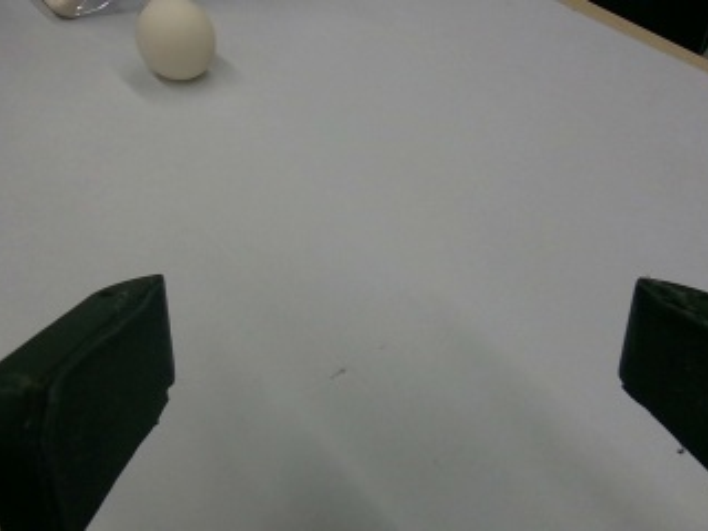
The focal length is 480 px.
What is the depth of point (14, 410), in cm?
5.5
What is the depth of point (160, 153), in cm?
22.1
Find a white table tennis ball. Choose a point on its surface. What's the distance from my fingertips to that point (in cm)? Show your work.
Where the fingertips would meet: pixel (393, 293), depth ≈ 11.2 cm
White table tennis ball: pixel (175, 36), depth ≈ 23.4 cm
Forward = object depth - fingertip depth = 23.4 - 11.2 = 12.2 cm
Right of the fingertips ≈ -9.7 cm
Down from the fingertips ≈ -11.8 cm
Straight-line distance = √(forward² + right² + down²) = √(12.2² + (-9.7)² + (-11.8)²) = 19.5 cm
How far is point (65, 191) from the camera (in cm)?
19.8
